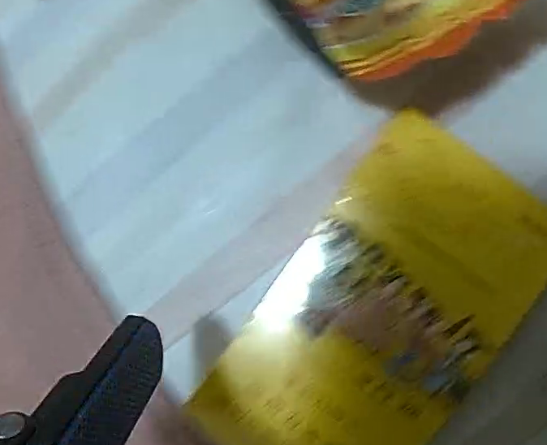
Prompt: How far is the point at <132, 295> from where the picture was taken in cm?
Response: 15.2

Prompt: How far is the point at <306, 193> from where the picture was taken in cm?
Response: 14.1

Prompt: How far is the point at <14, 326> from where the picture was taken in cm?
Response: 16.4

